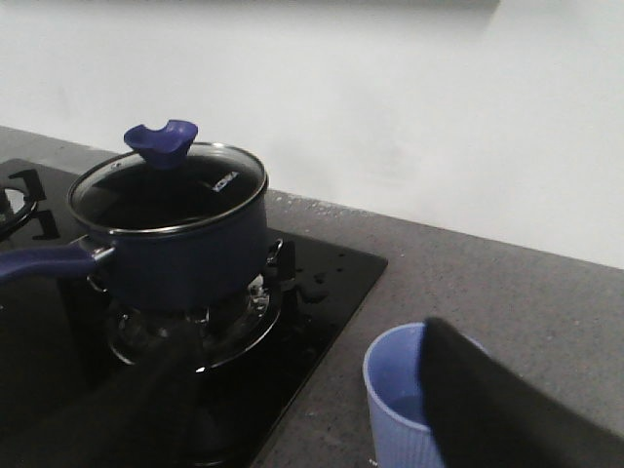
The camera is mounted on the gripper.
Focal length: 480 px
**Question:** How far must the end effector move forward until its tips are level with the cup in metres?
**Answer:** Roughly 0.123 metres.

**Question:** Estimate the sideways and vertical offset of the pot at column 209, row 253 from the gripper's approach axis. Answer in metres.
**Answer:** Move 0.087 metres to the left and 0.091 metres down.

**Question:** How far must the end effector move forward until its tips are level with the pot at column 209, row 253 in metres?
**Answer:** Roughly 0.261 metres.

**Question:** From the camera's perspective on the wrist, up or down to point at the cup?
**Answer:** It's down.

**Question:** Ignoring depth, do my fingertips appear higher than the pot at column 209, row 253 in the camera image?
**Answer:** No.

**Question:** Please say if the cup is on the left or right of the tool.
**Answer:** Right for the cup.

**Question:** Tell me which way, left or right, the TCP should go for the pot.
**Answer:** Left, I think.

